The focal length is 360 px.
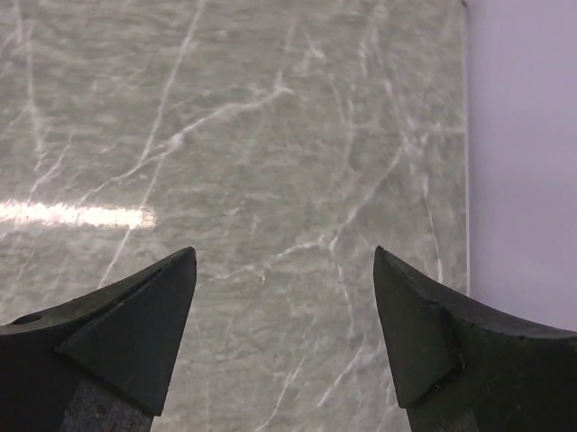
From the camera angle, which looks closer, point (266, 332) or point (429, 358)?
point (429, 358)

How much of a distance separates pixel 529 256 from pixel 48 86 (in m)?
0.561

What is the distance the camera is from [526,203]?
39.8 centimetres

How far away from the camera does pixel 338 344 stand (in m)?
0.410

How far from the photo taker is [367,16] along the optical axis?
0.464 meters

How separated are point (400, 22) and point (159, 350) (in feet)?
1.656

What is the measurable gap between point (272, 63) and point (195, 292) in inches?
11.25

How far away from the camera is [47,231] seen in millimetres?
367

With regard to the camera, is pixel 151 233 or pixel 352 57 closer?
pixel 151 233

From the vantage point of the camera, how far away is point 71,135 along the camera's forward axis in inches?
15.03

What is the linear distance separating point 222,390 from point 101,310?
0.345m

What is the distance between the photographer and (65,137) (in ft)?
1.248

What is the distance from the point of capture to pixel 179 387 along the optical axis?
374 millimetres

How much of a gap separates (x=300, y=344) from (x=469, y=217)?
0.270 m

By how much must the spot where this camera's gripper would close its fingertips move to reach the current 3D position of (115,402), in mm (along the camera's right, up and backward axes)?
(-38, -28, 64)

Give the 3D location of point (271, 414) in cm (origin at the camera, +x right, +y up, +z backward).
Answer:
(-2.6, -22.1, -38.8)

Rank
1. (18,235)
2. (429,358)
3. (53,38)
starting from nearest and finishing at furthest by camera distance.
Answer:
(429,358), (18,235), (53,38)

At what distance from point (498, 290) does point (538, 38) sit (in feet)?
0.971

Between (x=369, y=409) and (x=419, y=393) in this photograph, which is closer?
(x=419, y=393)

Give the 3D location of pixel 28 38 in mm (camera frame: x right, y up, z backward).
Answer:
(-292, 193, -384)

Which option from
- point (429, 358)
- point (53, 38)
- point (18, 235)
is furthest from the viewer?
point (53, 38)

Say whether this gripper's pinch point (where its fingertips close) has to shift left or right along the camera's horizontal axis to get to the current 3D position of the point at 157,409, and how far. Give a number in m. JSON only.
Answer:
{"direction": "left", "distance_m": 0.038}

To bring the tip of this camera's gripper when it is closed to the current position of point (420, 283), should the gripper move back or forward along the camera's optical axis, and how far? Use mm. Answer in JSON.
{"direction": "back", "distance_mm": 46}

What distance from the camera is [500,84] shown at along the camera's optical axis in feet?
1.475

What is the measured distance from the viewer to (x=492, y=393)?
0.201 feet

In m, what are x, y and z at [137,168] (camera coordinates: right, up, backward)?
(-0.175, 0.050, -0.390)

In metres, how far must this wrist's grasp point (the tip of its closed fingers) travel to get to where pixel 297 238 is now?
0.266
